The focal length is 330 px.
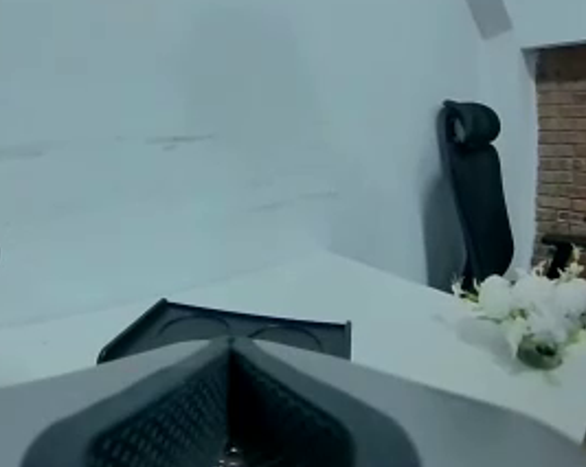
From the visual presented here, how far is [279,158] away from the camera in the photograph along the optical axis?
0.72 meters

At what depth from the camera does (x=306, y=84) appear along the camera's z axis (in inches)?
28.47

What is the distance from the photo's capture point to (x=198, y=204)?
617 millimetres

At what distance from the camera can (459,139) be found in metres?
1.09

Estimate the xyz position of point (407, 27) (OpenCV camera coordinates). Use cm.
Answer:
(39.2, -64.4, 93.9)

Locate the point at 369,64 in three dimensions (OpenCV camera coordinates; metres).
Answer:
(0.226, -0.458, 0.849)

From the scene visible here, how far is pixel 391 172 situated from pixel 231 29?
2.051 ft

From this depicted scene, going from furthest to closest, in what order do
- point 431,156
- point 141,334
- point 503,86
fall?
1. point 503,86
2. point 431,156
3. point 141,334

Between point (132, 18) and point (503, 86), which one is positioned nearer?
point (132, 18)

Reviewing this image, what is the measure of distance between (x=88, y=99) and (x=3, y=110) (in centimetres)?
14.1

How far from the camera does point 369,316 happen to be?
565 millimetres

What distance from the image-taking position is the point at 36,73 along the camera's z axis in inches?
15.02

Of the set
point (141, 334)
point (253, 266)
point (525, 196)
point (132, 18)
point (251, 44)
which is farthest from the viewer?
point (525, 196)

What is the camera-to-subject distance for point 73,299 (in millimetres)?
501

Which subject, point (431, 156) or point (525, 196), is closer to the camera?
point (431, 156)

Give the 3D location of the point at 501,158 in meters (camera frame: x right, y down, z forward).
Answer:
(0.939, -0.301, 1.381)

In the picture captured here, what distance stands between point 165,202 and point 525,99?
5.368 feet

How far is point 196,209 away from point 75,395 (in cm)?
57.2

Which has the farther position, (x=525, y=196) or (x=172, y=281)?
(x=525, y=196)

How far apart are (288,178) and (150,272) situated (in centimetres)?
36.1

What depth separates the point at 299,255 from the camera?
81.1 centimetres

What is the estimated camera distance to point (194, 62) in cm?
54.6

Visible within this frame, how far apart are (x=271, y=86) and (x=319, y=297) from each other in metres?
0.44
